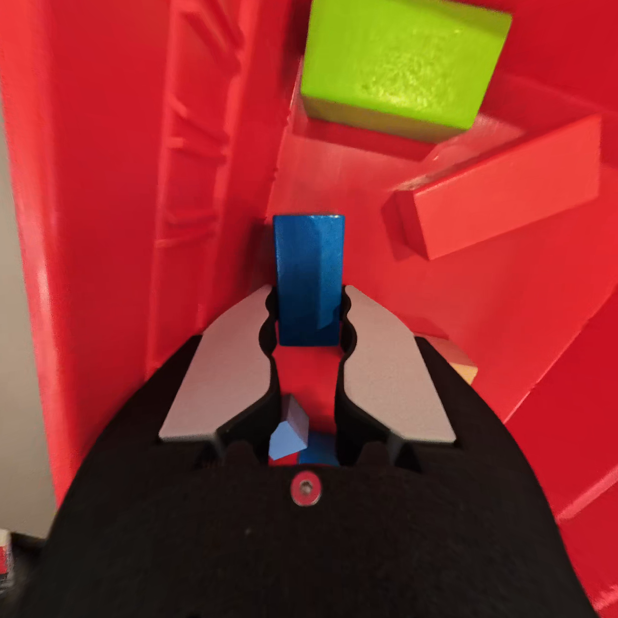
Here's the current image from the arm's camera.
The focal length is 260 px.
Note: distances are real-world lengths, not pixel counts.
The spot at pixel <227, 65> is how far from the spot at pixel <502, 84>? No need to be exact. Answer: approximately 4 inches
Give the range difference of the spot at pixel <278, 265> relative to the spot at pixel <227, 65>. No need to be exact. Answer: approximately 2 inches
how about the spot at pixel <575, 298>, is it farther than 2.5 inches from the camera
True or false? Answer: true
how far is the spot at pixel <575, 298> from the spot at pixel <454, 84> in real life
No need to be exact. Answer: approximately 5 inches
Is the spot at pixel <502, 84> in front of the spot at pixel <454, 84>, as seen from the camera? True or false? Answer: false
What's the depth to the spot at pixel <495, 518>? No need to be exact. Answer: approximately 2 inches
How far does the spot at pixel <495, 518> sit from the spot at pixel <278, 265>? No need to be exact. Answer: approximately 4 inches
